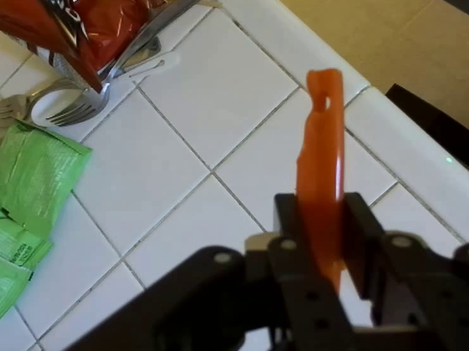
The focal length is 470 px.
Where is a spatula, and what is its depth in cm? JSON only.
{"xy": [323, 159], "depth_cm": 15.7}
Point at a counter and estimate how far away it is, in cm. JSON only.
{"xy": [143, 159], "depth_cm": 42.8}
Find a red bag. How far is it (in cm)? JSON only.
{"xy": [80, 13], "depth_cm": 42.6}
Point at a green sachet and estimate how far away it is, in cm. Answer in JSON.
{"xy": [14, 229], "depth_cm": 43.1}
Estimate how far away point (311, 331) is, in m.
0.087
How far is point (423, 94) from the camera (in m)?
1.315
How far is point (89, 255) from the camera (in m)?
0.428
